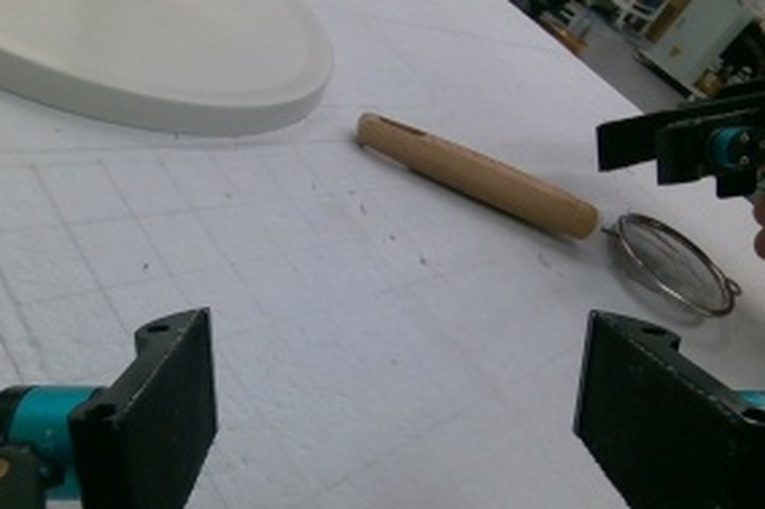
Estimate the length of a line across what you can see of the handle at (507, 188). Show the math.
Actual size ~ 12.0 cm
Endpoints: (360, 124), (594, 227)
Apparent size = sqrt((594 - 360)**2 + (227 - 124)**2) = 256 px
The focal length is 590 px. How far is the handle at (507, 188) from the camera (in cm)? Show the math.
Distance = focal length * actual size / apparent size = 590 * 12.0 / 256 = 27.7 cm
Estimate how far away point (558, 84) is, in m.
0.49
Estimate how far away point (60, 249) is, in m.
0.15
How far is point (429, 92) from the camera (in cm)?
33.8
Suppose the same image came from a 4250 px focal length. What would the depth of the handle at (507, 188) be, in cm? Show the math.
Distance = focal length * actual size / apparent size = 4250 * 12.0 / 256 = 199.2 cm
